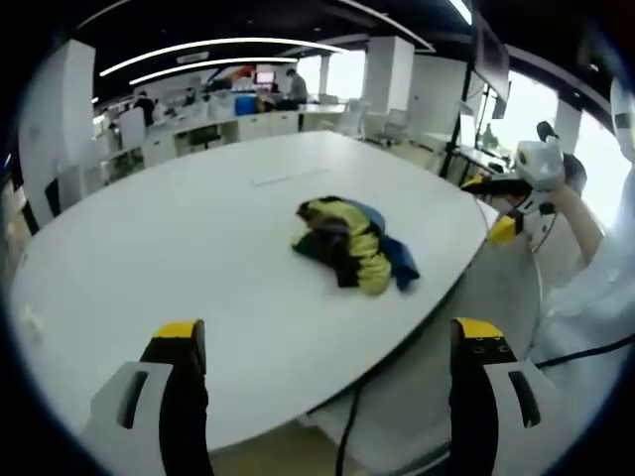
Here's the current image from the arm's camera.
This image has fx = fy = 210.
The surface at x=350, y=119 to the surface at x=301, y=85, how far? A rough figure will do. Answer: 260cm
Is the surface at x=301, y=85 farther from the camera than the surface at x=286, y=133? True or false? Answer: true
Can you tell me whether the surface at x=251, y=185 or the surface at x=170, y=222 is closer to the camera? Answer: the surface at x=170, y=222
